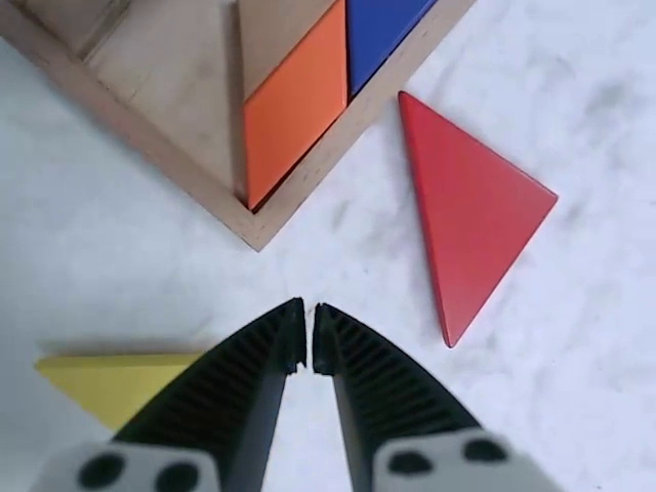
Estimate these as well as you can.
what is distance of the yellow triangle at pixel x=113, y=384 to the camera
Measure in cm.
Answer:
It's 17.5 centimeters away.
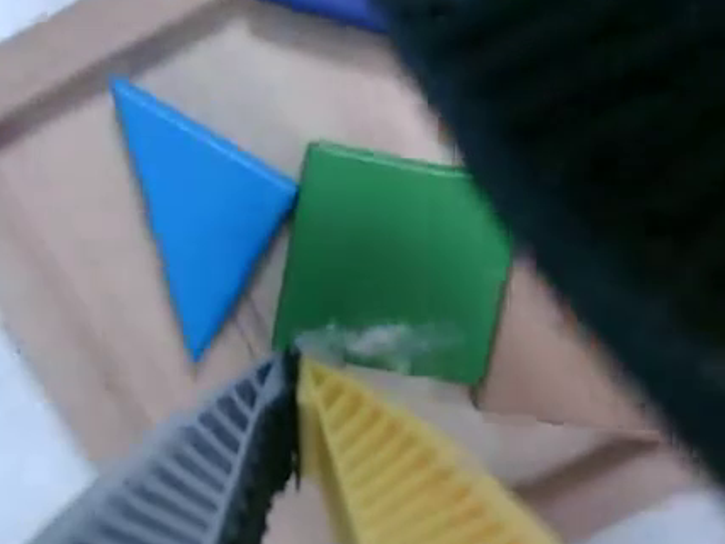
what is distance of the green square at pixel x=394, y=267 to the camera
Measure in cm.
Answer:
It's 13.2 centimeters away.
